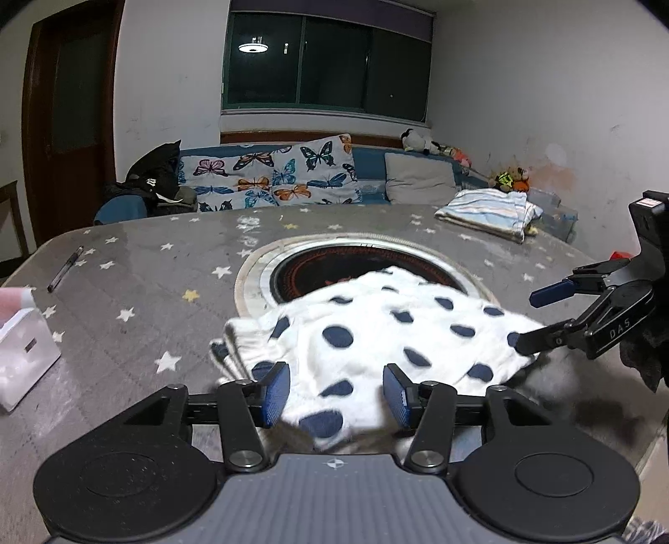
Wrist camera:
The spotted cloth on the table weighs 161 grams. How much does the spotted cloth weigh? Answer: The spotted cloth weighs 161 grams.
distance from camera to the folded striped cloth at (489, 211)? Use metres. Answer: Depth: 0.60 m.
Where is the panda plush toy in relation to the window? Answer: Below the window, towards its right side.
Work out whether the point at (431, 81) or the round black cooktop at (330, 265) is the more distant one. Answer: The farther one is the point at (431, 81).
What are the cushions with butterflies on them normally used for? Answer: They are used for resting or leaning on comfortably while sitting.
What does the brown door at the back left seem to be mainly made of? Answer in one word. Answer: Wood
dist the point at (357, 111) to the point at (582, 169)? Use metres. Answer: I get 2.10 m.
